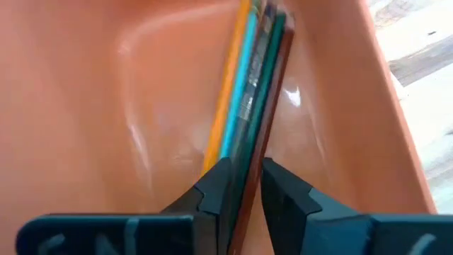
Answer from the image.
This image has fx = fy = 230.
Q: How far is it from the fingertips to the pencils at (x=243, y=92)?
A: roughly 0.042 metres
Q: How far is it from the fingertips to the orange bin at (x=85, y=106)?
A: roughly 0.097 metres
